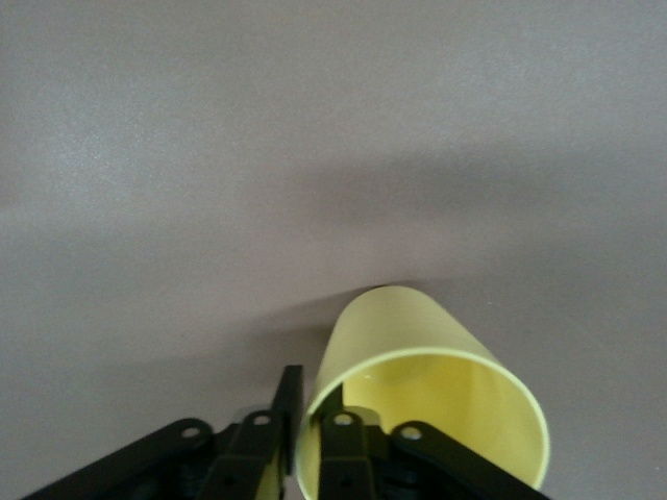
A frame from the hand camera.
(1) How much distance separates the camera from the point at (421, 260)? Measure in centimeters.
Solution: Approximately 19.5 centimeters.
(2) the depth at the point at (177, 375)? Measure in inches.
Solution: Looks like 7.7 inches.
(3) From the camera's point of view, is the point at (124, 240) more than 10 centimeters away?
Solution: Yep
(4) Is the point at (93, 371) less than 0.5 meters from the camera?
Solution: Yep
